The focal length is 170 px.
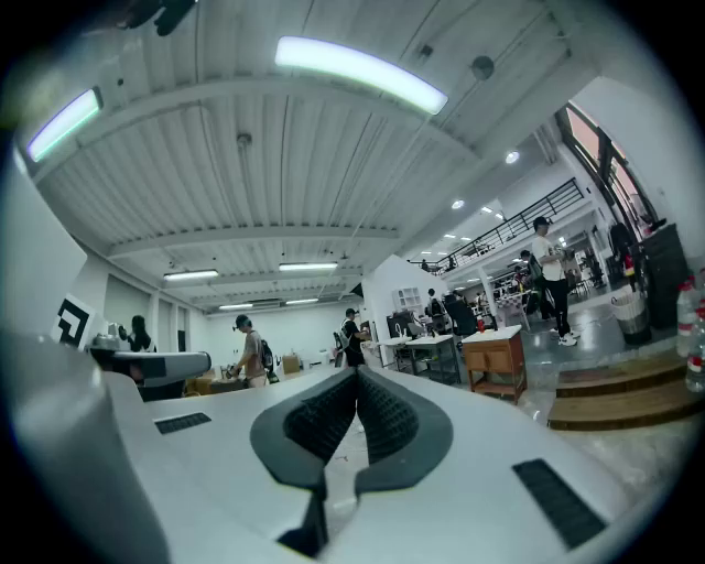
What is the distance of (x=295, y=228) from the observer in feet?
8.166

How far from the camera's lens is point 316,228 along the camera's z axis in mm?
2635

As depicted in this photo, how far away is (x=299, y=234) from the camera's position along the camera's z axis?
98.27 inches

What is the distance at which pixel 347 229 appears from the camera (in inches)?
113.42

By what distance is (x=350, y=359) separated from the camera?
312.3 centimetres

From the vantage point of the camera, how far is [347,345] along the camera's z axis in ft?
10.219

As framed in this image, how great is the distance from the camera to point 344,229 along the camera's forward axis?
2.857m
